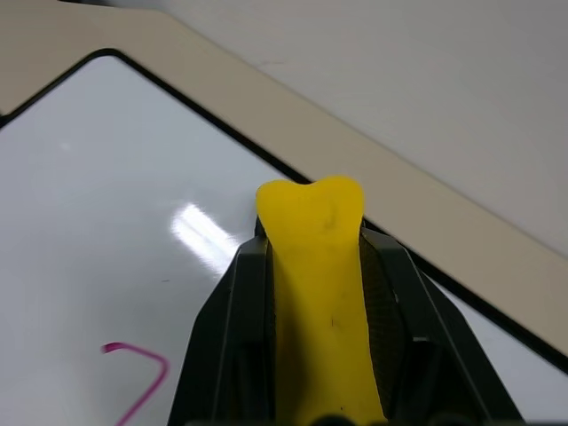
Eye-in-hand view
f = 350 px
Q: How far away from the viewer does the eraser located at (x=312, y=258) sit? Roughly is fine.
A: 10 centimeters
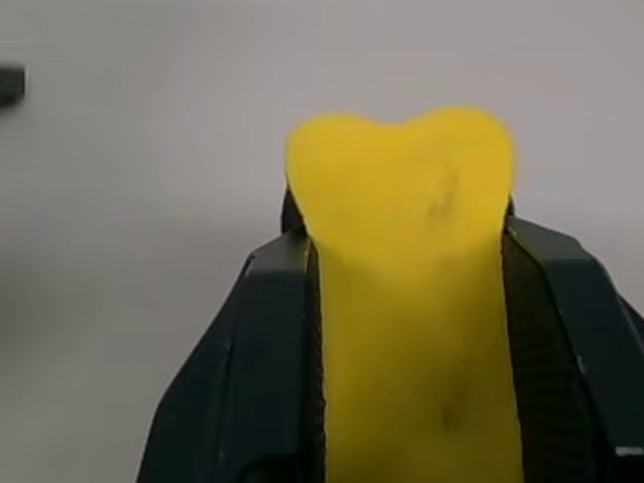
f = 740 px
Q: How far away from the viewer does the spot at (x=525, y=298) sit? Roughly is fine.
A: 8 centimeters
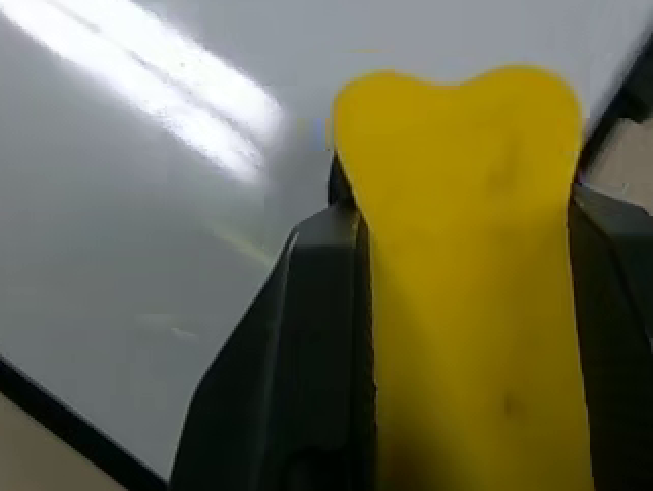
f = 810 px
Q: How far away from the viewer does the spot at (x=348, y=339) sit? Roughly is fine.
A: 7 centimeters
